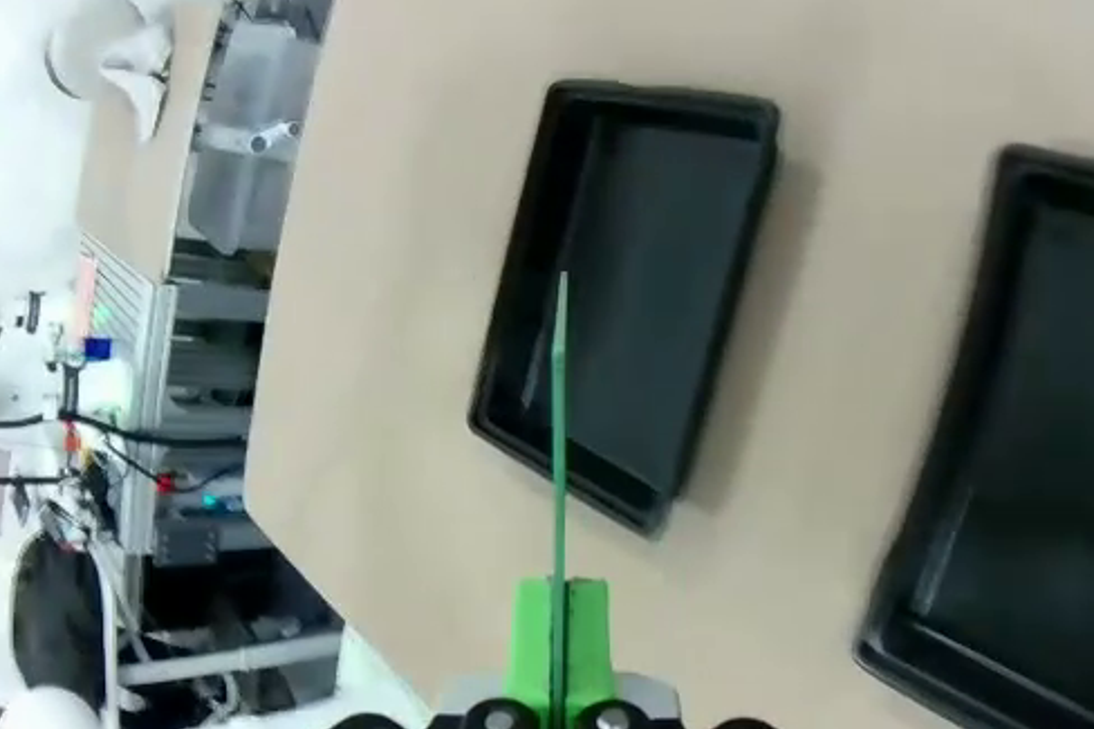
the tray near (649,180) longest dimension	18.8 cm
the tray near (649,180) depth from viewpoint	37.6 cm
